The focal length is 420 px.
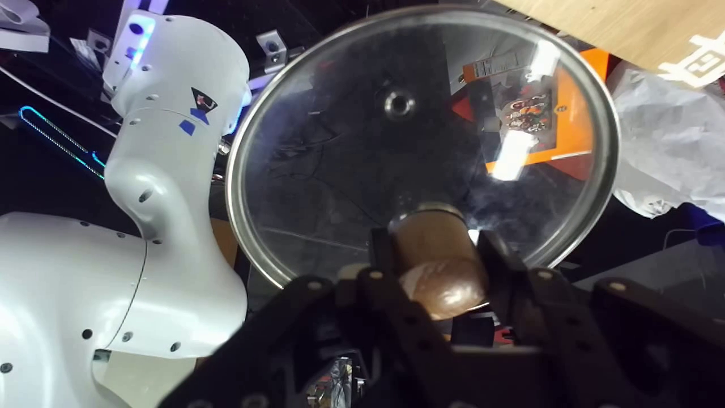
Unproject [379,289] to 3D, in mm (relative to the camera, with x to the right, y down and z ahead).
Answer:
(5, 24, 117)

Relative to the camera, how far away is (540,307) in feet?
0.342

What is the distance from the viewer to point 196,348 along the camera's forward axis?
443 millimetres

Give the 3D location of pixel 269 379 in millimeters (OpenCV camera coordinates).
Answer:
(-19, 36, 87)

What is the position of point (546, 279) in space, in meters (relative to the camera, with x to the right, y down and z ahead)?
(0.055, 0.022, 0.124)

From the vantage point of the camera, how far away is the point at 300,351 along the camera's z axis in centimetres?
11.2

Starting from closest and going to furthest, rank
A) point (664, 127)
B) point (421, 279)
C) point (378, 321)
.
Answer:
1. point (378, 321)
2. point (421, 279)
3. point (664, 127)

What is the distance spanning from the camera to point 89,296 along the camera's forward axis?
359 mm

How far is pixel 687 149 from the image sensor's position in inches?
30.48

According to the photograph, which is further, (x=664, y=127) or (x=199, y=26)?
(x=664, y=127)

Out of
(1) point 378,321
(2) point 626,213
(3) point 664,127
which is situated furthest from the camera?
(2) point 626,213

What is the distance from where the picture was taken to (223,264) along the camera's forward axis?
1.576 ft

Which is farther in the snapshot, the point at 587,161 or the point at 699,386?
the point at 587,161

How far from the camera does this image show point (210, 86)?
1.714ft

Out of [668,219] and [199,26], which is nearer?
[199,26]

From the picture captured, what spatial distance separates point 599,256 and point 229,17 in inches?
116.38

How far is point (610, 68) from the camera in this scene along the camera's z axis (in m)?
0.825

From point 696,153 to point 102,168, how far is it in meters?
1.054

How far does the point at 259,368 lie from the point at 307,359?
3.3 centimetres

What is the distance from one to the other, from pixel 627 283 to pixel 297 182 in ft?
0.462

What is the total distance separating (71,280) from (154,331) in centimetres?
9.4

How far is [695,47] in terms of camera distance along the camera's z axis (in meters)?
0.585

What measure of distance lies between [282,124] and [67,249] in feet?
0.921
